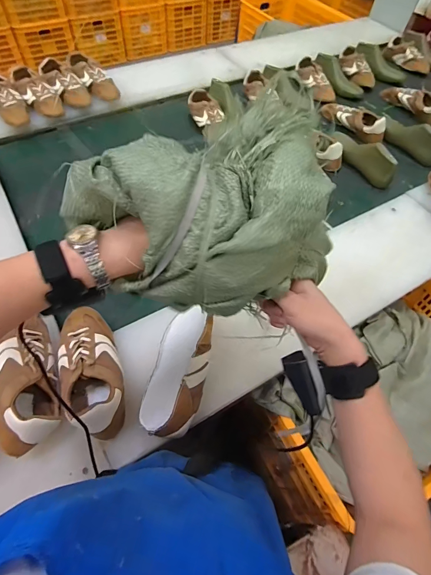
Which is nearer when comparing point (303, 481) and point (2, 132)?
point (303, 481)

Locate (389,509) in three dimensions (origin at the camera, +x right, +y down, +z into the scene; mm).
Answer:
(159, 203, 302)

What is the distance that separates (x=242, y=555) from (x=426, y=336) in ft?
2.713

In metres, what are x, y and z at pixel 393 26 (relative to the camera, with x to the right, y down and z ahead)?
(0.902, -1.320, 1.673)

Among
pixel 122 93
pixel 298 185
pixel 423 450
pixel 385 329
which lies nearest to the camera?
pixel 298 185

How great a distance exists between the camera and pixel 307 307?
0.348 m

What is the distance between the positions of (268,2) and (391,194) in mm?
1885

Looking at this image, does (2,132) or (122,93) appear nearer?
(2,132)

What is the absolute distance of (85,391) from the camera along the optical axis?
0.607m

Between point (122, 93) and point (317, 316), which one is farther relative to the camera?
point (122, 93)

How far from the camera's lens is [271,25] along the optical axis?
1.767 meters

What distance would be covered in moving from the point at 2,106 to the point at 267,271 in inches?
46.56

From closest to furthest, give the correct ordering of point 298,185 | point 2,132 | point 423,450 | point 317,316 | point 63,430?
point 298,185, point 317,316, point 63,430, point 423,450, point 2,132

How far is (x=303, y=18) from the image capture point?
2.099m

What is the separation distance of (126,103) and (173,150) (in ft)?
3.621

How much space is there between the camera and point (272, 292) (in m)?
0.336

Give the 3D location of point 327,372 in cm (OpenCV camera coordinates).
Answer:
(12.2, 9.2, 35.9)

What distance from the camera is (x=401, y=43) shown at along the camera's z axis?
1.551 metres

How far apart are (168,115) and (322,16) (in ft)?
4.994

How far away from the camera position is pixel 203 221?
11.84 inches

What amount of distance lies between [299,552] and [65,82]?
148.3cm

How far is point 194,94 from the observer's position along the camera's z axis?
1.195 m

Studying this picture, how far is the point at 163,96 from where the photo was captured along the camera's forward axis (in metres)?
1.303
